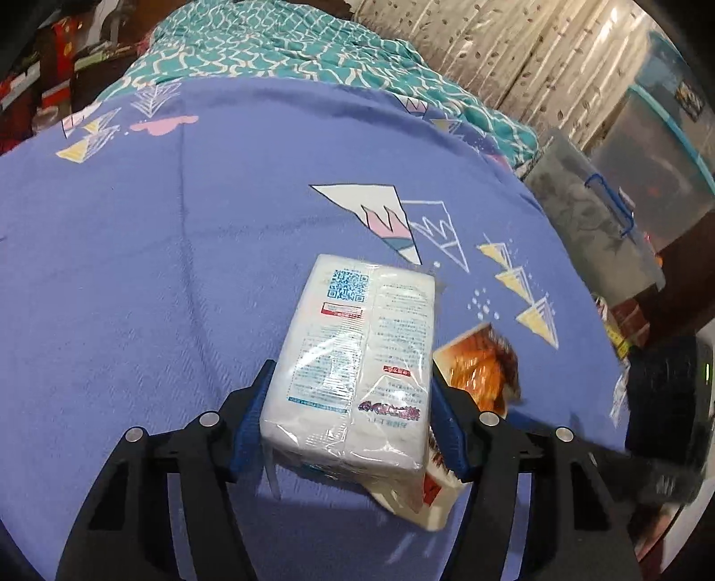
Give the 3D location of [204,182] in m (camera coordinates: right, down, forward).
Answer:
(-0.112, -0.091, 0.176)

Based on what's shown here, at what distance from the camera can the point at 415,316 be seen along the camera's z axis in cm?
11.4

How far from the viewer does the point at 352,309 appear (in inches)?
4.51

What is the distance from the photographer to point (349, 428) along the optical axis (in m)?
0.088

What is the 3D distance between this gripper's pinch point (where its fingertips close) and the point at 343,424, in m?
0.042

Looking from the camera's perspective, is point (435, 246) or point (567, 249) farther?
point (567, 249)

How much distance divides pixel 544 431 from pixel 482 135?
1.934 ft

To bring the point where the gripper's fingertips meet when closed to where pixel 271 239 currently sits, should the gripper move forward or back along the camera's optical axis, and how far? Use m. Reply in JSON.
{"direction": "forward", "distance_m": 0.038}

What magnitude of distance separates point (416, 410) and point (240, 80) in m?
0.454

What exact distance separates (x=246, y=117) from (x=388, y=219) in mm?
209

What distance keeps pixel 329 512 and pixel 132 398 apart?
0.104 m

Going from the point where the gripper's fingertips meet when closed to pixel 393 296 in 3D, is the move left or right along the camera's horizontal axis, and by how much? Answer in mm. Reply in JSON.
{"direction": "right", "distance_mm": 19}

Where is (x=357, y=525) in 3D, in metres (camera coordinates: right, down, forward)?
(0.003, 0.107, 0.098)

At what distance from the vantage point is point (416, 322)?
0.112m

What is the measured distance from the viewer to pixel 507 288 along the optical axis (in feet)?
0.788

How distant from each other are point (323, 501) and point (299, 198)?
19.9 centimetres

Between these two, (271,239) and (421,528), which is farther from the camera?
(271,239)

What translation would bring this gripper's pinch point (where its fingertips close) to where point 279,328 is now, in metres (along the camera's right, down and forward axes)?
(-0.037, -0.020, 0.009)

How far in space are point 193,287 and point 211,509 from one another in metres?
0.118

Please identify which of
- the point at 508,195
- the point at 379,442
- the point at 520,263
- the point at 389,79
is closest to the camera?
the point at 379,442

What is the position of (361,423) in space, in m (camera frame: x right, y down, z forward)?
(0.004, 0.043, 0.090)

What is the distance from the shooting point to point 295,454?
8.8 centimetres

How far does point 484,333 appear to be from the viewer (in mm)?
157

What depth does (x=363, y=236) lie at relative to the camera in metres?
0.201

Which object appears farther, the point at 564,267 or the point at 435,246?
the point at 564,267

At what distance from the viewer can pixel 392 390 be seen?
0.315 ft

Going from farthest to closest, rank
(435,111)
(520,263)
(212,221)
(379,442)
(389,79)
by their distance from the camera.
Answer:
1. (389,79)
2. (435,111)
3. (520,263)
4. (212,221)
5. (379,442)
